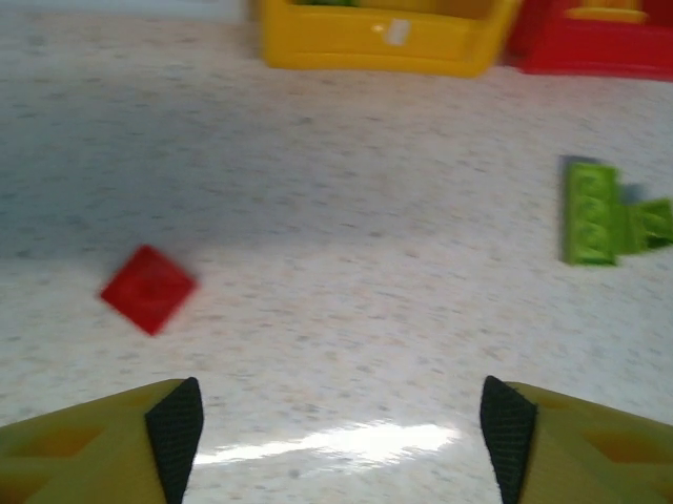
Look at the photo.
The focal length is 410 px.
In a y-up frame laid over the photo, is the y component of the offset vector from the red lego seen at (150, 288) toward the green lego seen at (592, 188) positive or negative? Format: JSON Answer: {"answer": "positive"}
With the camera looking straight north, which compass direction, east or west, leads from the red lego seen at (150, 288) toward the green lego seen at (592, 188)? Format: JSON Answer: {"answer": "east"}
